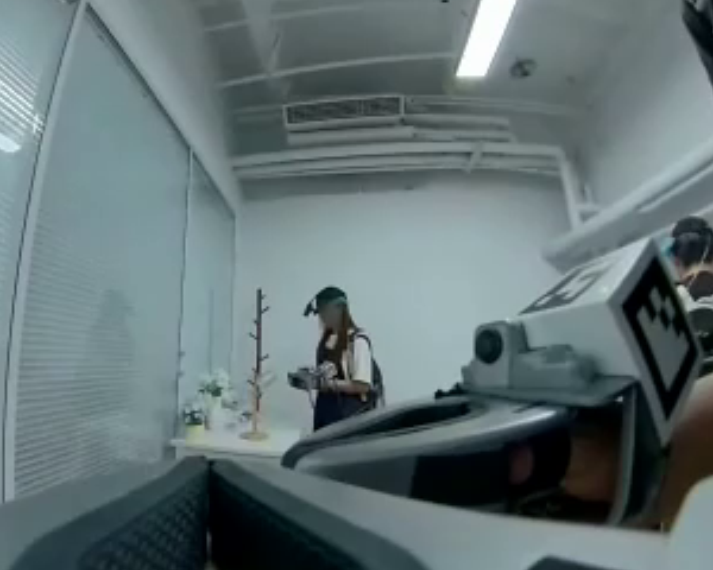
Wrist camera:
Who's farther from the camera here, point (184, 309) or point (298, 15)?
Point (298, 15)

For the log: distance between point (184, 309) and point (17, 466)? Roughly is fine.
Approximately 121 cm

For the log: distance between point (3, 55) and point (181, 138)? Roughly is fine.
Approximately 128 cm

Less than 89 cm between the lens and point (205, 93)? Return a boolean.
False

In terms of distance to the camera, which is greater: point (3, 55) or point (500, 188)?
Point (500, 188)

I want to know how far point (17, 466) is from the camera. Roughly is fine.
Approximately 54 cm

